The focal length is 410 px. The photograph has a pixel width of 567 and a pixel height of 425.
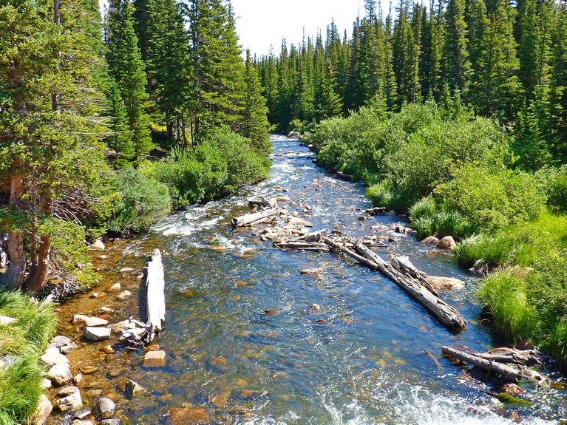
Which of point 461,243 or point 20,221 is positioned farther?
point 461,243

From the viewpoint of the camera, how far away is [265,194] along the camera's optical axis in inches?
1288

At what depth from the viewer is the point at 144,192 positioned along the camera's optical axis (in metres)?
22.7

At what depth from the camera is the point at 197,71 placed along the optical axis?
123 feet

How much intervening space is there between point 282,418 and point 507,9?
78069 mm

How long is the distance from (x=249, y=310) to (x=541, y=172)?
60.2 feet

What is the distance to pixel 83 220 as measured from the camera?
2056 cm

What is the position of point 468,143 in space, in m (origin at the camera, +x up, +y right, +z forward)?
(4.30, 11.54, 25.39)

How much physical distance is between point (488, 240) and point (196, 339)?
12.2 m

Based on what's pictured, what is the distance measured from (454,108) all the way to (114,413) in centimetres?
4509

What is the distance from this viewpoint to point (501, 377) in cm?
974

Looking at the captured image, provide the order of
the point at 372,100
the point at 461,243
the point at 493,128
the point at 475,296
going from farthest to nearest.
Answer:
the point at 372,100 → the point at 493,128 → the point at 461,243 → the point at 475,296

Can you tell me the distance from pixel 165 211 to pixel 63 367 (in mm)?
15153

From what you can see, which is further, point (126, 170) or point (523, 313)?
point (126, 170)

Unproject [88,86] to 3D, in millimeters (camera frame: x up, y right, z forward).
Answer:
(4225, -6560, 13621)

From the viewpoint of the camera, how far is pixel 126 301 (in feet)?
47.4

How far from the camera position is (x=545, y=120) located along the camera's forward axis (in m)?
34.7

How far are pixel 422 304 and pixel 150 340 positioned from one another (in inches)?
351

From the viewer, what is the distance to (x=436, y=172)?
25.4 metres

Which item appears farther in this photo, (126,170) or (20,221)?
(126,170)

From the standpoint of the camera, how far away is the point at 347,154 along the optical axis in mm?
42706

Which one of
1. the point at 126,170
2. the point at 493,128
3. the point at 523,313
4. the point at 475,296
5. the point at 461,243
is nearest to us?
the point at 523,313

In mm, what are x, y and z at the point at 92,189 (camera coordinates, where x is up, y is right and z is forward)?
(746, -6226, 13177)
